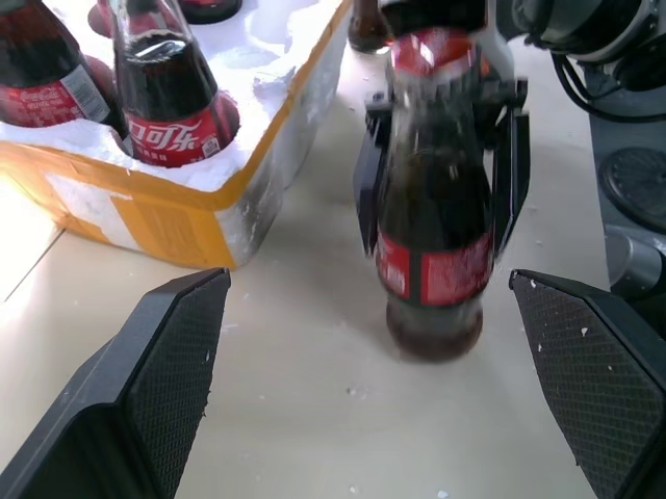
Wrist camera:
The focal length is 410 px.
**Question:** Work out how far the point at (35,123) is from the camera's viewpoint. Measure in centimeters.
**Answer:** 20.9

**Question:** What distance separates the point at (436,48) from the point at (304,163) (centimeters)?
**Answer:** 19.4

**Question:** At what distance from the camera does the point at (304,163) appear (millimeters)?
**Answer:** 329

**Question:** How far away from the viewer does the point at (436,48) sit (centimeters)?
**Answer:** 14.4

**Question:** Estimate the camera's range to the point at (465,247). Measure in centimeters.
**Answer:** 17.1

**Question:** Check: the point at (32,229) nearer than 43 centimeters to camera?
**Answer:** Yes.

